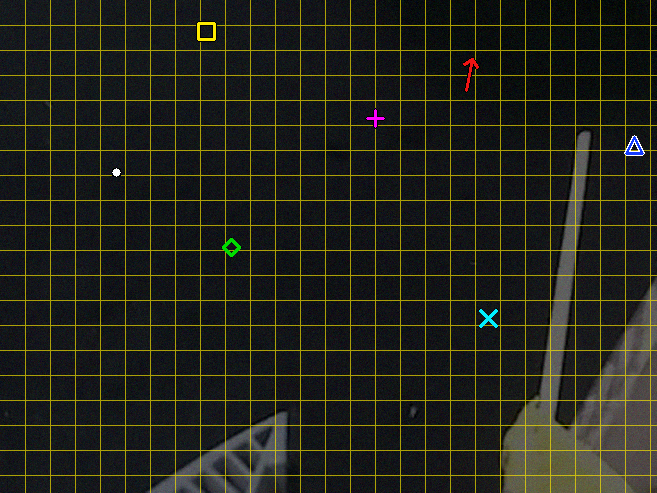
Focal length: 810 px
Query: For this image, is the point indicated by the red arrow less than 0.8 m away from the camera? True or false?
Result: True
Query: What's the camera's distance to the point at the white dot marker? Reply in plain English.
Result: The camera's distance to the point at the white dot marker comes out to 0.363 m.
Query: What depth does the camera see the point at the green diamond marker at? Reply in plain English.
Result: The depth of the point at the green diamond marker is 0.342 m.
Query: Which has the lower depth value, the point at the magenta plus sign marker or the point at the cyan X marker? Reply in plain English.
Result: Between the point at the magenta plus sign marker and the point at the cyan X marker, the lens is nearest to the point at the cyan X marker.
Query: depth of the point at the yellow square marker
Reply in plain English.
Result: Measured from the camera, the point at the yellow square marker is 0.429 m away.
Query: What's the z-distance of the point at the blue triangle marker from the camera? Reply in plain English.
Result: The point at the blue triangle marker is at a depth of 0.399 m.
